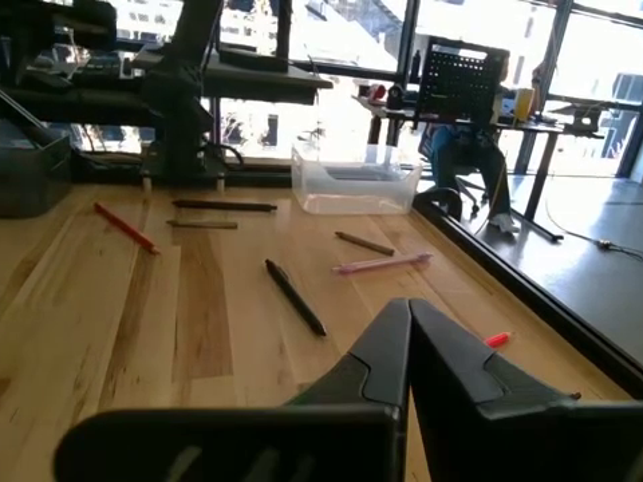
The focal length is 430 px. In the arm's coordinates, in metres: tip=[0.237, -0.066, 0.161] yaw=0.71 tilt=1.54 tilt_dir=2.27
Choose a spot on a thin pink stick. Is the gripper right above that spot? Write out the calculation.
Thin pink stick: pixel (350, 268)
Where the gripper would land: below the image
Gap right in the image ≈ -0.011 m
Gap up in the image ≈ 0.367 m
Image right, in the arm's axes = (cos(yaw), sin(yaw)) = (cos(0.71), sin(0.71)) = (0.758, 0.652)
Image up, in the arm's axes = (-sin(yaw), cos(yaw)) = (-0.652, 0.758)
Move = gap right × image right + gap up × image up = -0.011 × (0.758, 0.652) + 0.367 × (-0.652, 0.758) = (-0.248, 0.271) m
Goal = tip + move = (0.237, -0.066) + (-0.248, 0.271) = (-0.011, 0.205) m
Distance to move = √((-0.248)² + 0.271²) = 0.367 m
Lined up (within 0.02 m)? 0.367 ≥ 0.02, so no
